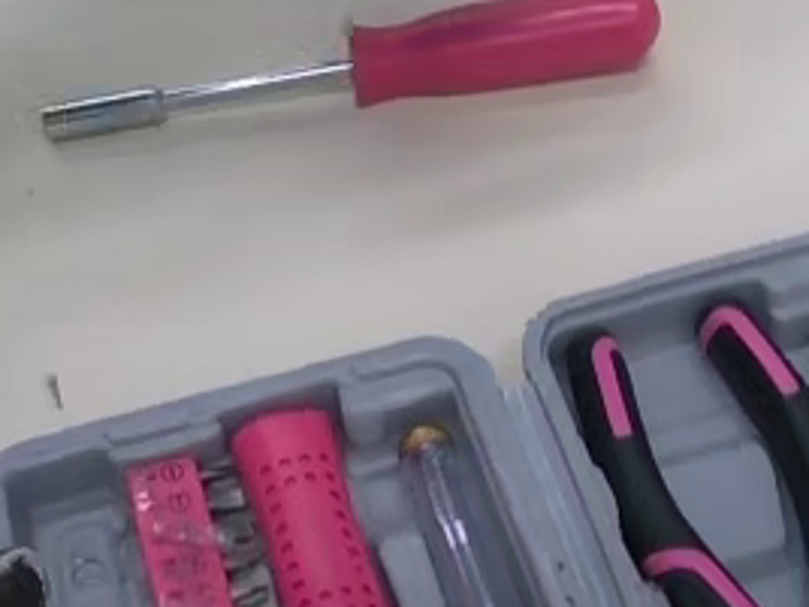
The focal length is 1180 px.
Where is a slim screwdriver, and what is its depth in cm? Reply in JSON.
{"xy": [584, 31], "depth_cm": 32.0}
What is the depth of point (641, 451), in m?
0.255
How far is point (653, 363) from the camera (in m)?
0.273
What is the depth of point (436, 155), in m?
0.324
